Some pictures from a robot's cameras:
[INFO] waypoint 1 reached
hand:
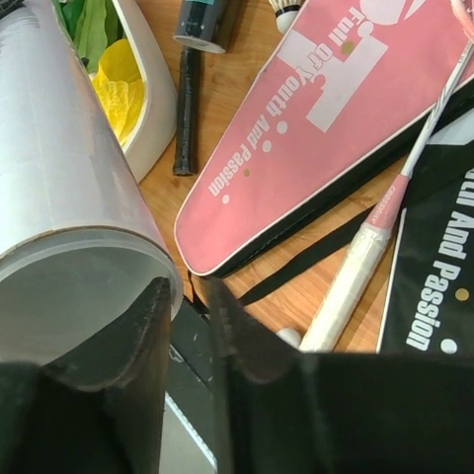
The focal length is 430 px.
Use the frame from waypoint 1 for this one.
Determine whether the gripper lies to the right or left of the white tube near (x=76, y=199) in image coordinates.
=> right
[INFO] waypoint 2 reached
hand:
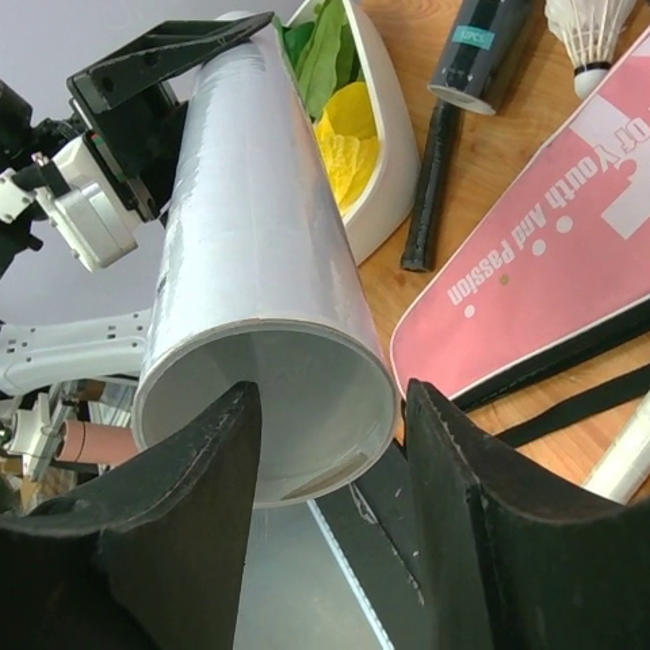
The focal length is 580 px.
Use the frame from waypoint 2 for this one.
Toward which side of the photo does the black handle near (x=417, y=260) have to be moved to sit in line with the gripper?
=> left
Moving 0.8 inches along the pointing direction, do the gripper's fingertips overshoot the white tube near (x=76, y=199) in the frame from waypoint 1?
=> Yes
